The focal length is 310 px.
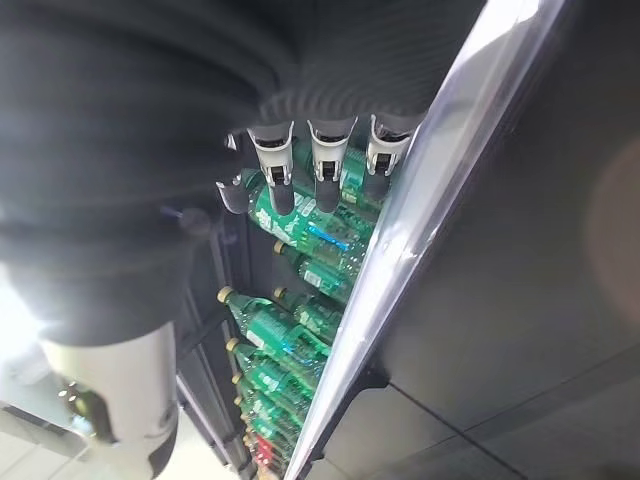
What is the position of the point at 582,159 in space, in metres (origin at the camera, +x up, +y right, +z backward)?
(0.068, 0.196, -0.220)

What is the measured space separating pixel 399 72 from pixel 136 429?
88 millimetres

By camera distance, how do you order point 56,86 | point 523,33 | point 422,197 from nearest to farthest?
point 56,86 < point 523,33 < point 422,197

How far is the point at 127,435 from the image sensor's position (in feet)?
0.205

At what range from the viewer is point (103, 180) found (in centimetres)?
4.0

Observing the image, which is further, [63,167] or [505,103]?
[505,103]

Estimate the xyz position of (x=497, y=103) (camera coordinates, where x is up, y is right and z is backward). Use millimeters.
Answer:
(67, 85, -139)

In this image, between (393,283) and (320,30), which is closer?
(320,30)

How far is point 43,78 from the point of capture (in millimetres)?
37

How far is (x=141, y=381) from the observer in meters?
0.058

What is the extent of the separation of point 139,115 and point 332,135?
95 mm

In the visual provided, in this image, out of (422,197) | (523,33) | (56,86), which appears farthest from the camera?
(422,197)

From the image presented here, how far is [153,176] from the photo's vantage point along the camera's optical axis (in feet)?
0.143

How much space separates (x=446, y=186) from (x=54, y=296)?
176 mm

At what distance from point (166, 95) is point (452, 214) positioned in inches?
6.86

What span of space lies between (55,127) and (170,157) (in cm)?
1.3

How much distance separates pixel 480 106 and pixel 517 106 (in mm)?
22

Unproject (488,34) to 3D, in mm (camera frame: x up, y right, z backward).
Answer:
(74, 62, -105)

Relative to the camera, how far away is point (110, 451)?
63 mm

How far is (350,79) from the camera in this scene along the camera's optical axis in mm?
66

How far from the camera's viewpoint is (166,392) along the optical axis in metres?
0.066

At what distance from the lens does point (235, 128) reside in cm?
5.6

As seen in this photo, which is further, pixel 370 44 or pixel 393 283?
pixel 393 283
